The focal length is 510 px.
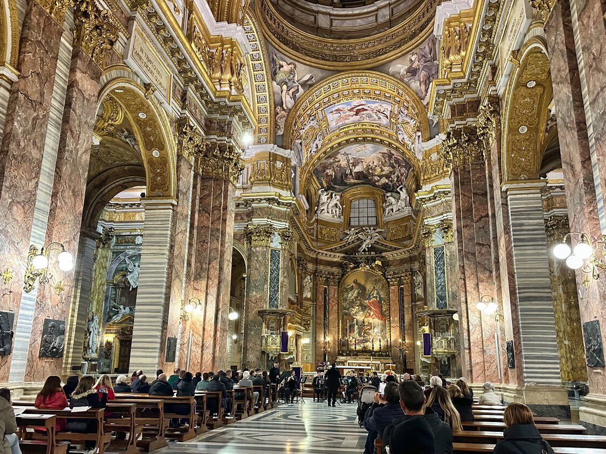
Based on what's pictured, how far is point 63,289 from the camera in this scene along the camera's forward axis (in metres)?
8.82

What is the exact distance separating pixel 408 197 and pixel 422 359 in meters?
11.8

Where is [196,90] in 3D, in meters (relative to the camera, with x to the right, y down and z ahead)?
(-3.32, -4.26, 15.83)

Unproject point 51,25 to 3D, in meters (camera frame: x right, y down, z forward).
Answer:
(-4.33, -3.48, 8.72)

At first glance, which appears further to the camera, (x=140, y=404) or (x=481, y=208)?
(x=481, y=208)

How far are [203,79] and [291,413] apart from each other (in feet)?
34.3

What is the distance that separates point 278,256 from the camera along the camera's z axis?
25.2 m

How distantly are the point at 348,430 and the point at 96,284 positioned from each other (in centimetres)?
1771

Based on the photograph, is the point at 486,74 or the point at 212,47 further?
the point at 212,47

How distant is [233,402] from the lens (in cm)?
1270

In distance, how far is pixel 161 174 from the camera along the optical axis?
14328mm

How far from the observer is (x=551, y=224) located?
848 inches

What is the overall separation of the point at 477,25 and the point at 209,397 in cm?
1103

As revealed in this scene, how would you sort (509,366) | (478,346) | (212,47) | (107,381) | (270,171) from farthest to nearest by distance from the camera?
(270,171)
(212,47)
(478,346)
(509,366)
(107,381)

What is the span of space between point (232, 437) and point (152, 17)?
32.9 ft

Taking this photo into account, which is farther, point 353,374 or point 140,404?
point 353,374

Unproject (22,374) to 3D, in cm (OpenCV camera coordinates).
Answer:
(-435, 229, 786)

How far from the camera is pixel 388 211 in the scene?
3678 cm

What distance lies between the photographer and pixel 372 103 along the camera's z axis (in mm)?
29938

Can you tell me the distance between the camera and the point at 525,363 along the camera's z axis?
10.9m

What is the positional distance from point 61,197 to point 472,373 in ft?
36.7

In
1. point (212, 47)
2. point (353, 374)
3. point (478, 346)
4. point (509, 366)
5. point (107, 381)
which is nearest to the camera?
point (107, 381)

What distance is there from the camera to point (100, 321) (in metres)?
25.0
